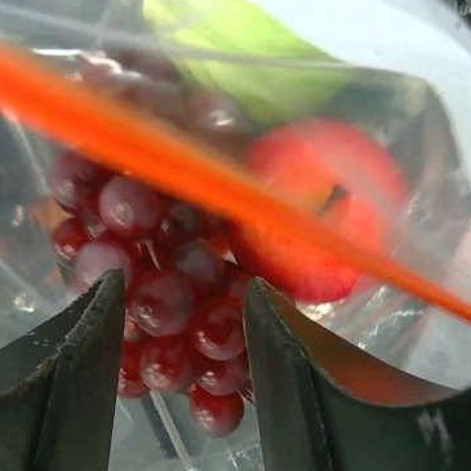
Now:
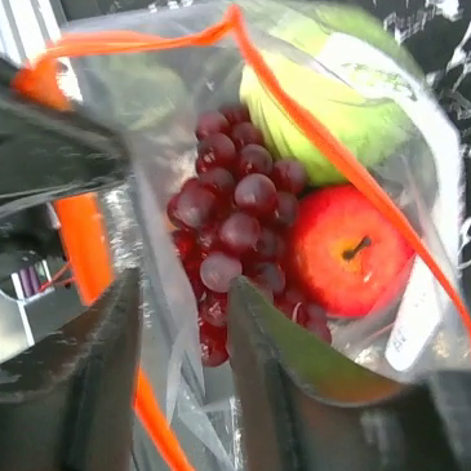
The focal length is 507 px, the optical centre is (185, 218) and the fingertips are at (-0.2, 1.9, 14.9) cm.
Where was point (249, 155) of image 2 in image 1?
[146, 97]
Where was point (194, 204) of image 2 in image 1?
[67, 178]
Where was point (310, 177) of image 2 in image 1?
[248, 114]
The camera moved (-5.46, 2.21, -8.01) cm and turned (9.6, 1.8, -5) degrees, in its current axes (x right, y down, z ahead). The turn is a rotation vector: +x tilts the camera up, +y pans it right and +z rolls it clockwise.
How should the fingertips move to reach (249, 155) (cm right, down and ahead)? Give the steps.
In image 1: (146, 97)
Lens distortion: small
Corrected for the turn = (146, 97) rotated by (-9.6, -1.8, 5) degrees = (138, 180)
Shift in x = 138 - 249 = -111 px
Pixels from centre = 138 - 185 = -47 px
Depth = (focal length * move right - pixels from centre * move ahead) / shift = (507 * (-5.46) - (-47) * (-8.01)) / (-111) = (-2768.22 - 376.47) / (-111) = -3144.69 / (-111) = 28.3 cm
Right of the camera = (x - centre x) * depth / focal length = (249 - 185) * 28.3 / 507 = 3.6 cm
Down from the camera = (y - centre y) * depth / focal length = (155 - 218) * 28.3 / 507 = -3.5 cm
From the fingertips = (right, down, depth) - fingertips = (3.6, -3.5, 28.3) - (-0.2, 1.9, 14.9) = (3.8, -5.4, 13.4) cm
Between the fingers? no
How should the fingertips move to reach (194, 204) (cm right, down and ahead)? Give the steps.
In image 1: (67, 178)
Lens distortion: small
Corrected for the turn = (67, 178) rotated by (-9.6, -1.8, 5) degrees = (50, 252)
Shift in x = 50 - 194 = -144 px
Pixels from centre = 50 - 185 = -135 px
Depth = (focal length * move right - pixels from centre * move ahead) / shift = (507 * (-5.46) - (-135) * (-8.01)) / (-144) = (-2768.22 - 1081.35) / (-144) = -3849.57 / (-144) = 26.7 cm
Right of the camera = (x - centre x) * depth / focal length = (194 - 185) * 26.7 / 507 = 0.5 cm
Down from the camera = (y - centre y) * depth / focal length = (204 - 218) * 26.7 / 507 = -0.7 cm
From the fingertips = (right, down, depth) - fingertips = (0.5, -0.7, 26.7) - (-0.2, 1.9, 14.9) = (0.7, -2.6, 11.8) cm
Between the fingers? no
